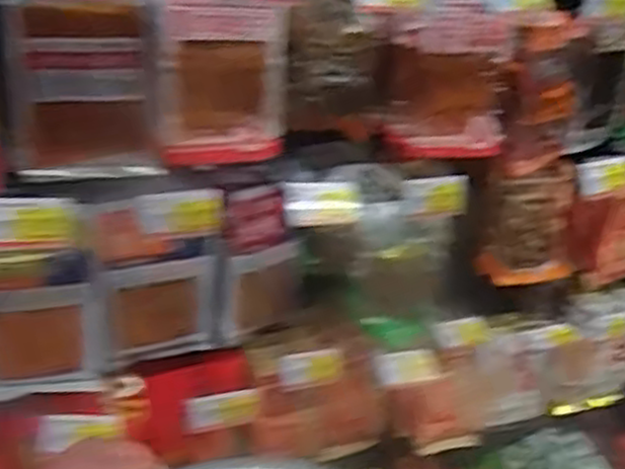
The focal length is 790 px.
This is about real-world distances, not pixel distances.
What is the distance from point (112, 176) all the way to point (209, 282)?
25.7 centimetres

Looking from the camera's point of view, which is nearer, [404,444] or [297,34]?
[297,34]

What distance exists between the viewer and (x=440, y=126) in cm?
127.0

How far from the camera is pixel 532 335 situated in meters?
1.503

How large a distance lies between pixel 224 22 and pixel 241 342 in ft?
1.760

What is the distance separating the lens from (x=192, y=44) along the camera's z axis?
1084 mm

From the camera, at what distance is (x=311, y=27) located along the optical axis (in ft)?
3.910

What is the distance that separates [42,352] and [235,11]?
545 mm

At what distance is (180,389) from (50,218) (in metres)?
0.479

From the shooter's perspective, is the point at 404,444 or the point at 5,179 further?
the point at 404,444

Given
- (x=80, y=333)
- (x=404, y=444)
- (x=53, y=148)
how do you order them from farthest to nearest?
(x=404, y=444) → (x=80, y=333) → (x=53, y=148)

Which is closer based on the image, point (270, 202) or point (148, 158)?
point (148, 158)

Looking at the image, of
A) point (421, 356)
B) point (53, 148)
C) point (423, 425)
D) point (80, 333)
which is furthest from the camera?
point (423, 425)

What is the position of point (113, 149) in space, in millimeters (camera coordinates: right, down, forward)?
(-264, -113, 1062)

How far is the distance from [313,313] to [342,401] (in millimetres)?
178

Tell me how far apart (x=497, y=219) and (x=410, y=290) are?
0.228 meters

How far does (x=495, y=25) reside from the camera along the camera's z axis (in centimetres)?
121.4

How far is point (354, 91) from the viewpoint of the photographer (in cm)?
126.3

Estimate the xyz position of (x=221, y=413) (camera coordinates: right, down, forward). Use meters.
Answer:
(-0.138, 0.272, 1.197)

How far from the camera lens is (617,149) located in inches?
59.07

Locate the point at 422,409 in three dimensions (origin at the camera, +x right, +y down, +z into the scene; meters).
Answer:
(0.217, 0.344, 1.530)

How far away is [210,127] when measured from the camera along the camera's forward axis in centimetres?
112.6

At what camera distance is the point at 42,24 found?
0.961 meters
